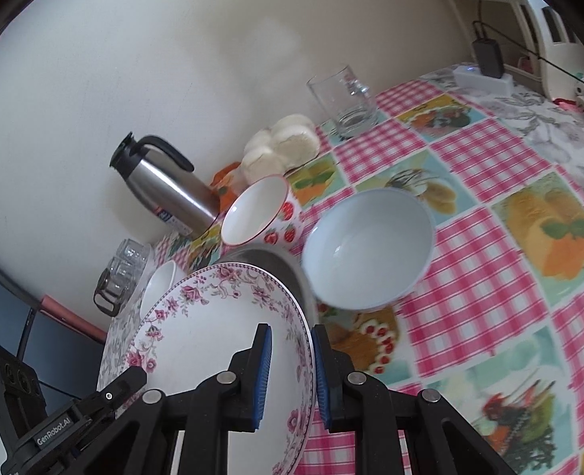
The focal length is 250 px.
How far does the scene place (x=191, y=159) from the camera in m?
0.573

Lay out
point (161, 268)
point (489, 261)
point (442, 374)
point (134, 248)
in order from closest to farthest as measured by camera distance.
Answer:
1. point (442, 374)
2. point (489, 261)
3. point (161, 268)
4. point (134, 248)

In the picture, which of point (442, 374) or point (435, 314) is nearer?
point (442, 374)

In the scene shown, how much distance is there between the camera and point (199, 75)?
0.431 metres

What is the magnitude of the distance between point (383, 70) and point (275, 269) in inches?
20.30

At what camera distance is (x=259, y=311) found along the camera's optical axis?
0.535 feet

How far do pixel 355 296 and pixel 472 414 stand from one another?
13.7 cm

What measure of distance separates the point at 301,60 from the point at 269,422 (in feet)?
1.930

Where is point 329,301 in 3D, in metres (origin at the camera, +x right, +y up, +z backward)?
(0.027, -0.047, -0.176)

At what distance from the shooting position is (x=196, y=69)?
0.420 m

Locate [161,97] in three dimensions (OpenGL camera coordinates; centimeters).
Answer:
(-29.6, 33.8, -44.8)

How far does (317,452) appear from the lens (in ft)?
0.482

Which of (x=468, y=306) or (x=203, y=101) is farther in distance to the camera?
(x=203, y=101)

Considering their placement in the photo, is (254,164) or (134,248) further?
(134,248)

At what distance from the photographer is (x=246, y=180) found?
434 millimetres

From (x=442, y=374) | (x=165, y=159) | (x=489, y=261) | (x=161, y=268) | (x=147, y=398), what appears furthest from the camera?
(x=165, y=159)

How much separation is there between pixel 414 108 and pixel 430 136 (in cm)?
10.4

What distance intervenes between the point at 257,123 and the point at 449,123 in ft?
1.346

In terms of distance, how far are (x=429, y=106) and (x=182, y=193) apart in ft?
1.625

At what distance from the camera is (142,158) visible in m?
0.416

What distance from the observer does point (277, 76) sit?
45.6 cm

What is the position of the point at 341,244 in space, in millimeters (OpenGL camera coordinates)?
(47, -6, -231)

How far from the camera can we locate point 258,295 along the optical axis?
0.161 meters
